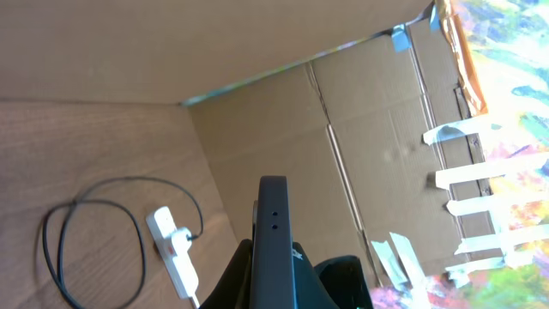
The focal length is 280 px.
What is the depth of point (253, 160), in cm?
96.2
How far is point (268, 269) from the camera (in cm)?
7.1
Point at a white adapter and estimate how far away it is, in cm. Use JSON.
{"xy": [172, 241], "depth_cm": 58.4}
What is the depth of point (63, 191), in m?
0.438
